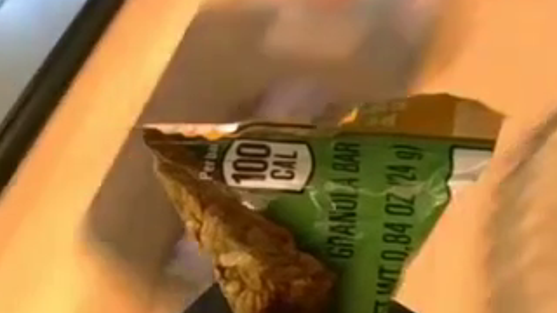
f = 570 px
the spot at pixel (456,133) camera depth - 0.068 m
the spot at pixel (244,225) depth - 0.070 m
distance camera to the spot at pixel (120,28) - 0.493 m
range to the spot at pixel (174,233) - 0.353 m
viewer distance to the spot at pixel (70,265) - 0.347 m
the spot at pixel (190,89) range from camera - 0.363 m
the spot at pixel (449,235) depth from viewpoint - 0.341 m
